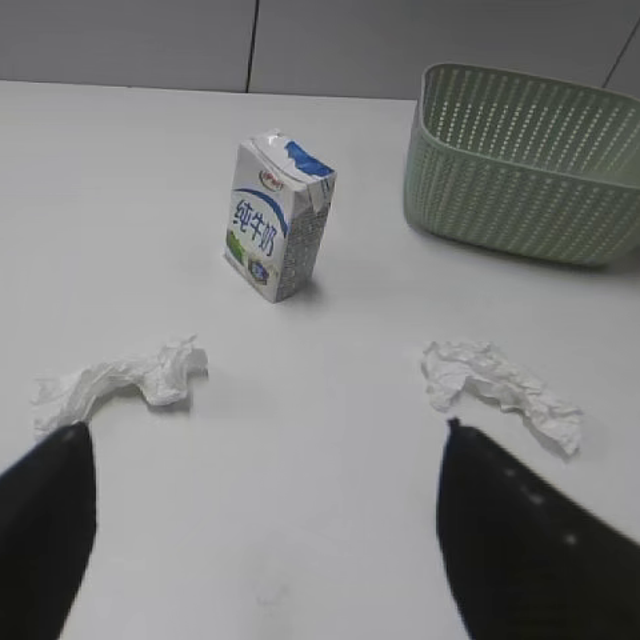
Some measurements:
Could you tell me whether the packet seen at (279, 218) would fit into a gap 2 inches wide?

Nope

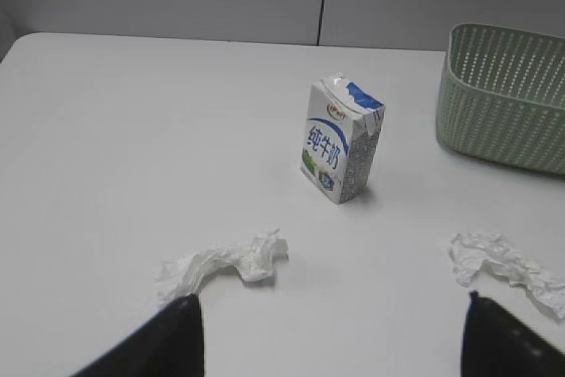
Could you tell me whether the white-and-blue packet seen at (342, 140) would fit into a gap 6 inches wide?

Yep

